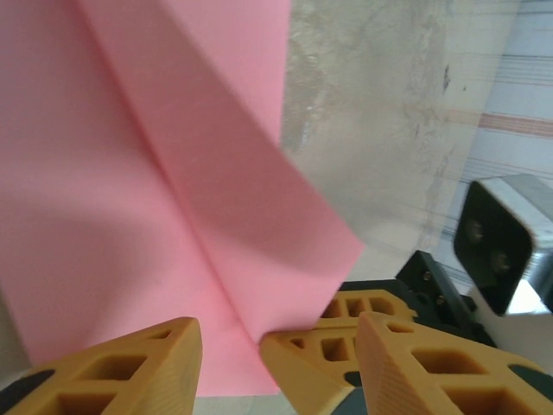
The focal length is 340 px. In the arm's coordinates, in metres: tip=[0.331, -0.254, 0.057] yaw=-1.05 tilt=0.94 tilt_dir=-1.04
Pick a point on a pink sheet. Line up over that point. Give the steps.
Pink sheet: pixel (114, 251)
Going straight down, the gripper lands at: (179, 274)
Gap right in the image ≈ -0.020 m
Gap up in the image ≈ 0.020 m
Image right, in the arm's axes = (cos(yaw), sin(yaw)) = (cos(-1.05), sin(-1.05)) = (0.498, -0.867)
Image up, in the arm's axes = (-sin(yaw), cos(yaw)) = (0.867, 0.498)
Move = gap right · image right + gap up · image up = -0.020 · (0.498, -0.867) + 0.020 · (0.867, 0.498) = (0.007, 0.027) m
New position = tip + move = (0.331, -0.254) + (0.007, 0.027) = (0.338, -0.227) m
Distance to move = √(0.007² + 0.027²) = 0.028 m
Already lined up (within 0.02 m)? 0.028 ≥ 0.02, so no
